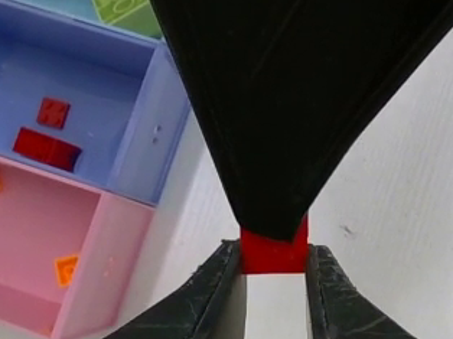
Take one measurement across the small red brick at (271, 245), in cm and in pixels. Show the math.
Physical span ≈ 1.6 cm
Edges: (241, 246), (308, 244)
Apparent span = √((308 - 241)² + (246 - 244)²) = 67 px
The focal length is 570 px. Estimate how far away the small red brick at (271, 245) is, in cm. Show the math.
Depth = focal length × physical span / apparent span = 570 × 1.6 / 67 = 13.6 cm
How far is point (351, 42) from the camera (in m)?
0.099
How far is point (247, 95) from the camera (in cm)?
10.7
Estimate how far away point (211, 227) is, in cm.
33.0
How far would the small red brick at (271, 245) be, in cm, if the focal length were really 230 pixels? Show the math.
Depth = focal length × physical span / apparent span = 230 × 1.6 / 67 = 5.5 cm
